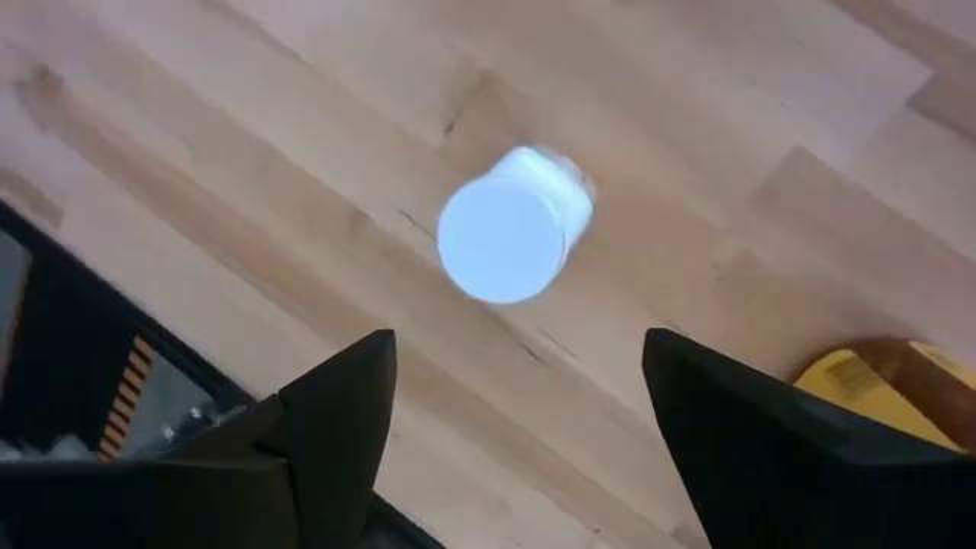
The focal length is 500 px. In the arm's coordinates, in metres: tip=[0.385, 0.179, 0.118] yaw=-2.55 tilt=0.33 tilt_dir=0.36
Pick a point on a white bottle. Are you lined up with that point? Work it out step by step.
White bottle: at (516, 214)
Going straight down, the gripper lands at: (596, 241)
Offset right in the picture ~ -0.016 m
Offset up in the picture ~ 0.024 m
Picture right, in the arm's axes = (cos(yaw), sin(yaw)) = (cos(-2.55), sin(-2.55)) = (-0.830, -0.558)
Picture up, in the arm's axes = (-sin(yaw), cos(yaw)) = (0.558, -0.830)
Move = offset right * picture right + offset up * picture up = -0.016 * (-0.830, -0.558) + 0.024 * (0.558, -0.830) = (0.027, -0.011) m
New position = tip + move = (0.385, 0.179) + (0.027, -0.011) = (0.412, 0.168) m
Length of the move = sqrt(0.027**2 + (-0.011)**2) = 0.029 m
Lined up (within 0.02 m)? 0.029 >= 0.02, so no
